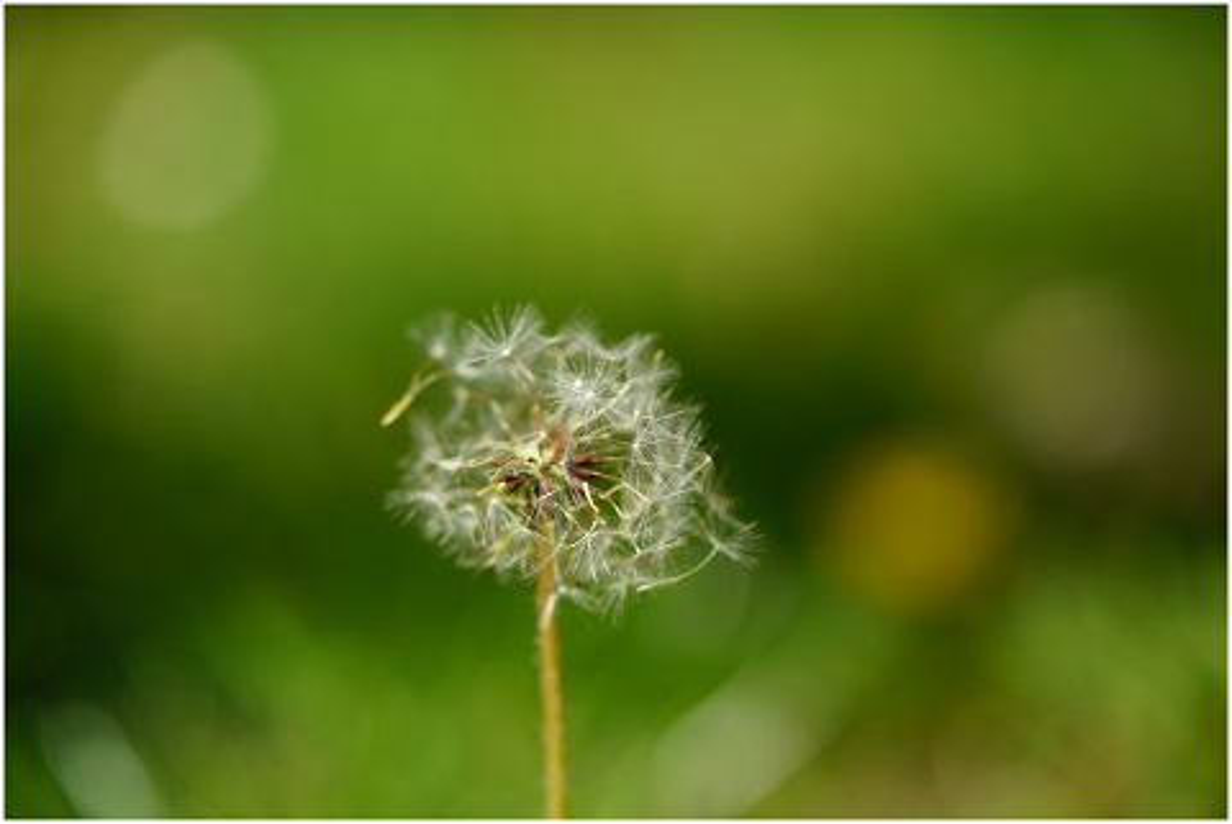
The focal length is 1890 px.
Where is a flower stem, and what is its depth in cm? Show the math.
Location: (550, 686)
Opposite edges: (542, 535), (558, 817)
Span in the image = sqrt((558 - 542)^2 + (817 - 535)^2) = 282 px
Actual span ≈ 2.8 cm
Distance = focal length * actual span / span in the image = 1890 * 2.8 / 282 = 18.8 cm
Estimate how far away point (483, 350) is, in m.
0.23
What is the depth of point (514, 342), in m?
0.23
